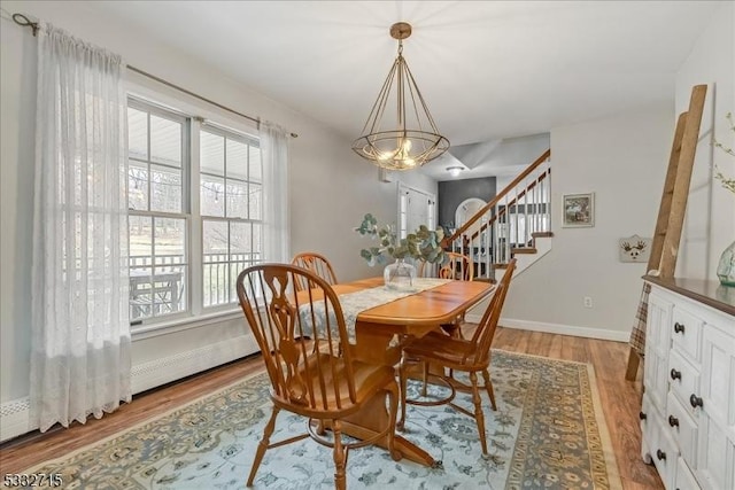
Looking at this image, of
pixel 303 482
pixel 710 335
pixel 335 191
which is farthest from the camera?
pixel 335 191

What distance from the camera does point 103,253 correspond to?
205 centimetres

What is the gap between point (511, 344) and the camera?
3.60 meters

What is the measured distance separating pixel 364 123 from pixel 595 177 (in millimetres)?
2700

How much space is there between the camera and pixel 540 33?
2.29m

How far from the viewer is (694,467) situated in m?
1.11

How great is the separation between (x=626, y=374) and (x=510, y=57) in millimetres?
2605

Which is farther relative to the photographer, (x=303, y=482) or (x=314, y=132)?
(x=314, y=132)

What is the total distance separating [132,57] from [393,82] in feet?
6.37

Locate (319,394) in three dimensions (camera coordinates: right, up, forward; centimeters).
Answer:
(-19, -60, 137)

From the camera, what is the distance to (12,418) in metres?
1.77

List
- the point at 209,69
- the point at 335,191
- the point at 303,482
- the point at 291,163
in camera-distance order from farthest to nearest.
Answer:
the point at 335,191, the point at 291,163, the point at 209,69, the point at 303,482

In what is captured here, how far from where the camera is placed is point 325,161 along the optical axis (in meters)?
4.12

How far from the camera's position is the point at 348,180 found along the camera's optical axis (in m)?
4.54

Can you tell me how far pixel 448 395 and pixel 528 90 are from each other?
8.93ft

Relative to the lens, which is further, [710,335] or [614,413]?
[614,413]

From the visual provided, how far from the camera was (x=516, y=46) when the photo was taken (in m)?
2.44

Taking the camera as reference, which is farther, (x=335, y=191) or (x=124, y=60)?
(x=335, y=191)

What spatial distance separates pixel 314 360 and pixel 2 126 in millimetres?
1998

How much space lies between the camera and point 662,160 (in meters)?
3.59

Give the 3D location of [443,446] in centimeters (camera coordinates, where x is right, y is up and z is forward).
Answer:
(39, -103, 175)

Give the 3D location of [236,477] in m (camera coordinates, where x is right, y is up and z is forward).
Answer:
(-0.58, -1.03, 1.52)

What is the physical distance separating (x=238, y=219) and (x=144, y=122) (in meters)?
1.01
